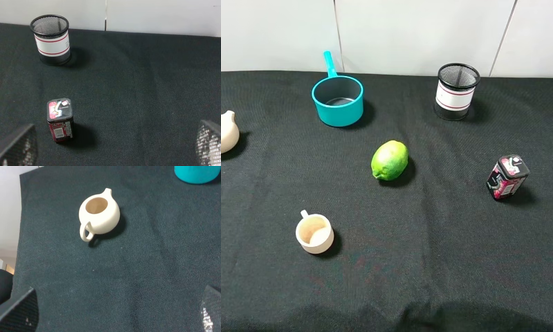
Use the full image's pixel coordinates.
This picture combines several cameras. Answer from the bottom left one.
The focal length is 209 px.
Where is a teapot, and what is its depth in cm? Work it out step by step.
Location: (99, 215)
Edges: (88, 197), (106, 233)
Size in the image = sqrt((106 - 88)^2 + (233 - 197)^2) = 40 px
Actual size ≈ 8.6 cm
Distance from the camera = focal length * actual size / size in the image = 209 * 8.6 / 40 = 44.9 cm
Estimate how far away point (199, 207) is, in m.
0.46
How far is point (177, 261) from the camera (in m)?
0.40
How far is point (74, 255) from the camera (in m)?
0.45
